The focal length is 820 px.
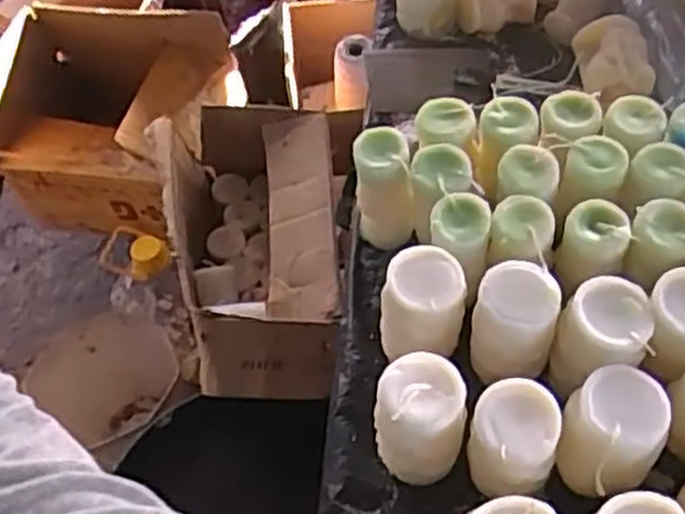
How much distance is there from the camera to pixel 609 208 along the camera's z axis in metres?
0.625

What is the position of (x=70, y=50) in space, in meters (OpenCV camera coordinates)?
(-0.456, -0.349, 1.425)

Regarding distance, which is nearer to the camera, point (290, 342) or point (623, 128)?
point (623, 128)

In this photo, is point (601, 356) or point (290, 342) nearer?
point (601, 356)

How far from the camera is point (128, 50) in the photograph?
1.374m

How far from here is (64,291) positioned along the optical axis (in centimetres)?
157.1

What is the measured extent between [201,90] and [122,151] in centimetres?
18.7

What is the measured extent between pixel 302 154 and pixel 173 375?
391mm

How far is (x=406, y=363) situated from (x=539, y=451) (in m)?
0.105

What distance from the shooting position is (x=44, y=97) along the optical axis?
1.499 metres

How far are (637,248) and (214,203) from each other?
765 millimetres

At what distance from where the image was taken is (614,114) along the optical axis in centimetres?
68.5

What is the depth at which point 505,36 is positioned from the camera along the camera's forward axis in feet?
2.976

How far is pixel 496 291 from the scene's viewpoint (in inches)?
23.42

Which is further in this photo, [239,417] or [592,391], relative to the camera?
[239,417]

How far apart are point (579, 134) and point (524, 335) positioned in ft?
0.664

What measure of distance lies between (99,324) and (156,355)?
0.111 m

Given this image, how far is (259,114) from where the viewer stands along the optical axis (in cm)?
119.3

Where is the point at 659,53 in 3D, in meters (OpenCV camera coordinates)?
(0.327, -0.210, 0.816)

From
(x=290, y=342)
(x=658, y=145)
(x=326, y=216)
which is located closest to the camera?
(x=658, y=145)

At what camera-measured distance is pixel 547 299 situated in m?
0.588

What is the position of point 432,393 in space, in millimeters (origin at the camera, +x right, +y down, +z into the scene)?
(61, 92, 558)

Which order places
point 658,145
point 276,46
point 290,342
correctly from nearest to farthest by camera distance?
point 658,145 < point 290,342 < point 276,46
